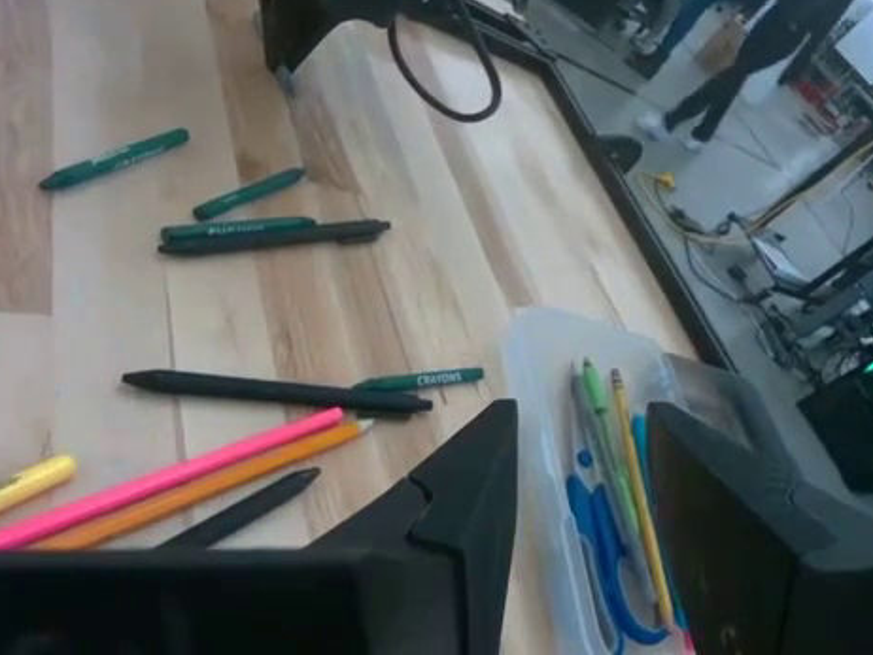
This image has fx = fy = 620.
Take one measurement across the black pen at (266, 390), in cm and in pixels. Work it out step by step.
Actual span ≈ 14.4 cm
Opposite edges: (121, 377), (432, 405)
Span in pixels = sqrt((432 - 121)^2 + (405 - 377)^2) = 312 px
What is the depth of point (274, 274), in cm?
32.9
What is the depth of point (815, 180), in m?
3.342
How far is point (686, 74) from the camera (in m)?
4.441
